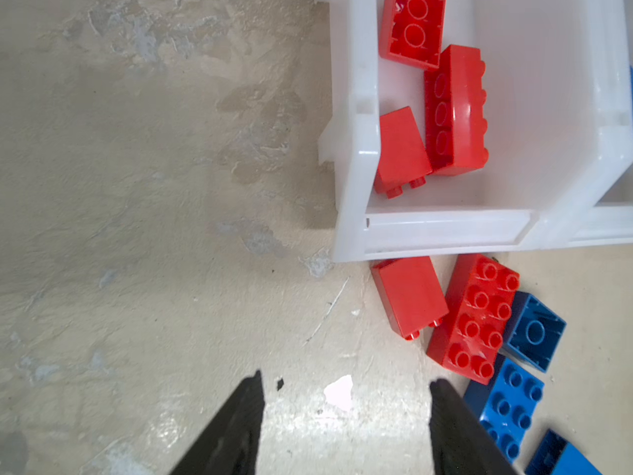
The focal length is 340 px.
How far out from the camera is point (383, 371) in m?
0.202

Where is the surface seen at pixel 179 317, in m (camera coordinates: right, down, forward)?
(-0.069, 0.037, 0.185)

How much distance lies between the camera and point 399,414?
0.667 ft

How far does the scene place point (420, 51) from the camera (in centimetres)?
18.6

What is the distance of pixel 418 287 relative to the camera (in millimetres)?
189

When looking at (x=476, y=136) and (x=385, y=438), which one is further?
(x=385, y=438)

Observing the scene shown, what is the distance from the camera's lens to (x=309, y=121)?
19.5 cm

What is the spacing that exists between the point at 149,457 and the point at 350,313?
4.64 inches

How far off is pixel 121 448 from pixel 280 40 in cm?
21.5

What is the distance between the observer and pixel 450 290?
205 millimetres

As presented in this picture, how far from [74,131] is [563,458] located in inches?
12.77

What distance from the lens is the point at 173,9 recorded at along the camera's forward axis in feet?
0.603

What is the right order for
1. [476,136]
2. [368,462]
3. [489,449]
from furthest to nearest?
[368,462] → [476,136] → [489,449]

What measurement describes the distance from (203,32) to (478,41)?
0.171 m

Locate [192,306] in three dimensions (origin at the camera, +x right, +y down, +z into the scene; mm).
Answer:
(-63, 32, 186)

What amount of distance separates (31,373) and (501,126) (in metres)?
0.272

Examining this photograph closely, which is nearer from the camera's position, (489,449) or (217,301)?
(489,449)

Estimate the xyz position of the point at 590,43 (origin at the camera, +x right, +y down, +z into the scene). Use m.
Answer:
(0.125, -0.082, 0.135)

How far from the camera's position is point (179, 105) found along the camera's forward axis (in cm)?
18.4

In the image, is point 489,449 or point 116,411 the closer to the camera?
point 489,449

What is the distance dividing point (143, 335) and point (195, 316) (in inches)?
0.99

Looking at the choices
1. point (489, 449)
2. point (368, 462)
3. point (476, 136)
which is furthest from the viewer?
point (368, 462)

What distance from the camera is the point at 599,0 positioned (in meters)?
0.134
